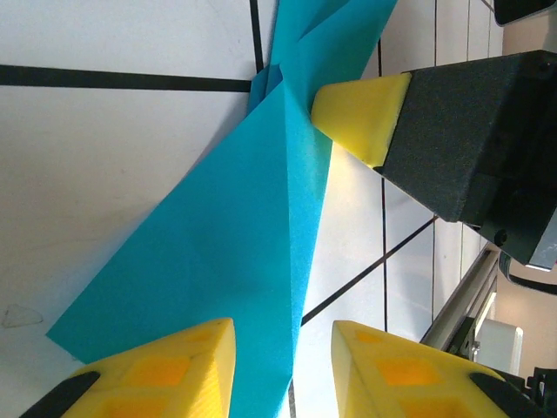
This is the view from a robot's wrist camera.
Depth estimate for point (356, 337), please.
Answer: From the viewpoint of this photo, point (356, 337) is 0.078 meters away.
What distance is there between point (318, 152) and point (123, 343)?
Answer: distance from point (318, 152) to point (123, 343) is roughly 0.102 meters
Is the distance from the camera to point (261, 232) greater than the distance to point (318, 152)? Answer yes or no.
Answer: no
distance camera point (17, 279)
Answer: Relative to the camera, point (17, 279) sits at a depth of 0.073 meters.
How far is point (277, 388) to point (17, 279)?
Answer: The segment joining point (277, 388) and point (17, 279) has a length of 0.097 meters.
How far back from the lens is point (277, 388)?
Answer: The camera's distance to point (277, 388) comes out to 0.131 meters.
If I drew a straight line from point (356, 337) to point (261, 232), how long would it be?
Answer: The direct distance between point (356, 337) and point (261, 232) works out to 0.055 meters.
